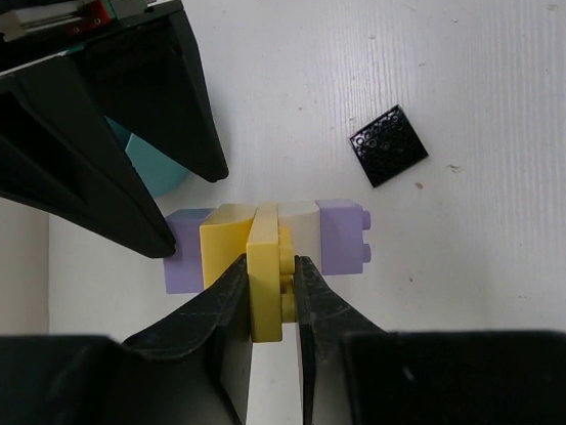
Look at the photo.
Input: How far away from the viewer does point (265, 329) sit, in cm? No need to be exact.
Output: 12 centimeters
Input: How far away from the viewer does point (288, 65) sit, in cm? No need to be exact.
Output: 37 centimeters
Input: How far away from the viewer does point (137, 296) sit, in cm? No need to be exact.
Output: 45 centimeters
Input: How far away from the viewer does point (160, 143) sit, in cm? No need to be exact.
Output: 21 centimeters
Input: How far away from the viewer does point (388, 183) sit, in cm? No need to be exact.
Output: 31 centimeters
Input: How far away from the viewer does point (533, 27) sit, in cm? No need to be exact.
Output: 27 centimeters
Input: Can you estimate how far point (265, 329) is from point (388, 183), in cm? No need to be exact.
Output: 22 centimeters
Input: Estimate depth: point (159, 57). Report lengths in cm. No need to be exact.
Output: 18 centimeters
